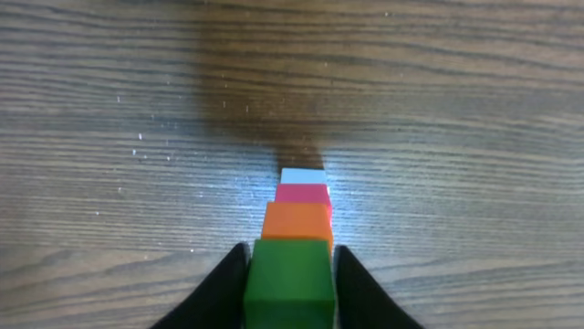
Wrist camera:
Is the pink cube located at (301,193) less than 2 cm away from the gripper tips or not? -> Nope
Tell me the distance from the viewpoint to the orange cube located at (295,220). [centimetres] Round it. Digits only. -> 11
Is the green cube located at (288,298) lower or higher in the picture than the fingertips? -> Lower
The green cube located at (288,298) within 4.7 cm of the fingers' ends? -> Yep
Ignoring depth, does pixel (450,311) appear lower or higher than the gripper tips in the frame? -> Lower
